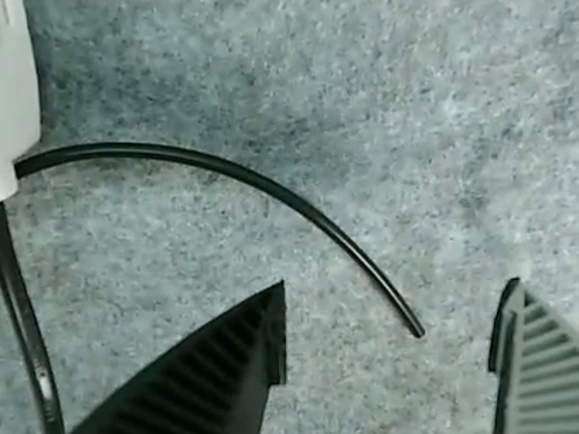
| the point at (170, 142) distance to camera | 14.6 cm |
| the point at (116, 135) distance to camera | 14.6 cm |
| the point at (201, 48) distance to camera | 13.7 cm |
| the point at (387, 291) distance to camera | 15.7 cm |
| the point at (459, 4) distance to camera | 13.1 cm |
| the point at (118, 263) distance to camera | 16.1 cm |
